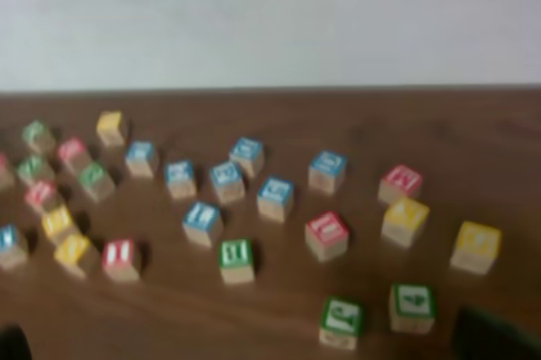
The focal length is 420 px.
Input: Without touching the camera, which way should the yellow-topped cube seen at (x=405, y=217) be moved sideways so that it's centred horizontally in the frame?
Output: left
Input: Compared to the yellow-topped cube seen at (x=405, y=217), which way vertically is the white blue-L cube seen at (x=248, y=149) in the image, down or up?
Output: up
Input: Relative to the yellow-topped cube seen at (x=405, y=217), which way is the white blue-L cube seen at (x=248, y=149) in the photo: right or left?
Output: left
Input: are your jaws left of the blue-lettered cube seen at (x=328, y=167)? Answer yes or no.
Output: yes
